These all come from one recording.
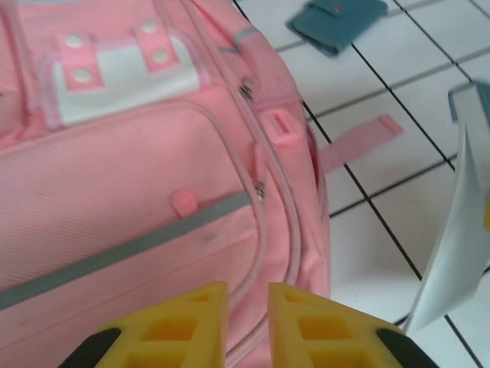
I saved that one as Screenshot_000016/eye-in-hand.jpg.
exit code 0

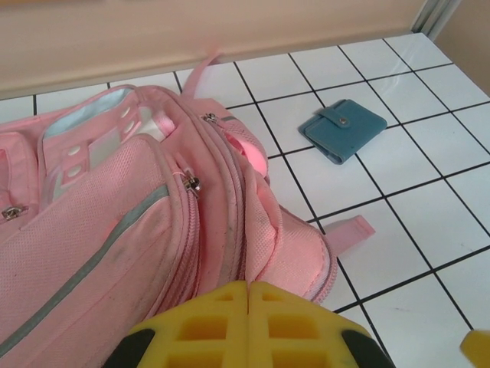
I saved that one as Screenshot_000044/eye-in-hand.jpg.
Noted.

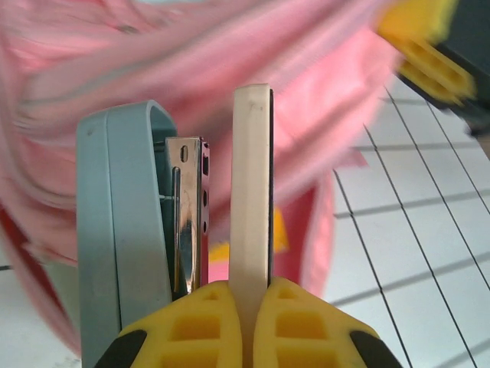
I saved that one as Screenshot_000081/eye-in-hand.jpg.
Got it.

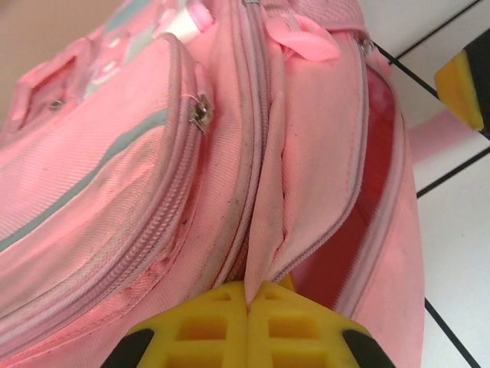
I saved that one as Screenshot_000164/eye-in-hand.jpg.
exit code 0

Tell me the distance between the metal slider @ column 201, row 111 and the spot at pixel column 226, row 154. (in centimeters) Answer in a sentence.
Measured in 3D, the distance from the metal slider @ column 201, row 111 to the spot at pixel column 226, row 154 is 2.0 centimetres.
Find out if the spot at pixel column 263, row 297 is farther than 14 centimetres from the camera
No
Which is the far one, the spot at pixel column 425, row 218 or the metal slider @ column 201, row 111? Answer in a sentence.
Out of the spot at pixel column 425, row 218 and the metal slider @ column 201, row 111, the one further from the camera is the spot at pixel column 425, row 218.
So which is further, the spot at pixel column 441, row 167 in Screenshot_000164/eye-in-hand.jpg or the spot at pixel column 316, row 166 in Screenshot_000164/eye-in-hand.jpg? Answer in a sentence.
Between the spot at pixel column 441, row 167 in Screenshot_000164/eye-in-hand.jpg and the spot at pixel column 316, row 166 in Screenshot_000164/eye-in-hand.jpg, the more distant from the lens is the spot at pixel column 441, row 167 in Screenshot_000164/eye-in-hand.jpg.
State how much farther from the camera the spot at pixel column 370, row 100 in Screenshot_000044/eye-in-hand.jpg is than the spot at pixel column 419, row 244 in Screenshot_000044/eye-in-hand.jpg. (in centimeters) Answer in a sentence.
Along the optical axis, the spot at pixel column 370, row 100 in Screenshot_000044/eye-in-hand.jpg is offset behind the spot at pixel column 419, row 244 in Screenshot_000044/eye-in-hand.jpg by 12.3 centimetres.
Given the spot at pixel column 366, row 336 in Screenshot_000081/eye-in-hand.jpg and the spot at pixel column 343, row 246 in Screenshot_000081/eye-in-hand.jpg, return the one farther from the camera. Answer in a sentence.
Comparing how far the spot at pixel column 366, row 336 in Screenshot_000081/eye-in-hand.jpg and the spot at pixel column 343, row 246 in Screenshot_000081/eye-in-hand.jpg are from the camera, the farther is the spot at pixel column 343, row 246 in Screenshot_000081/eye-in-hand.jpg.
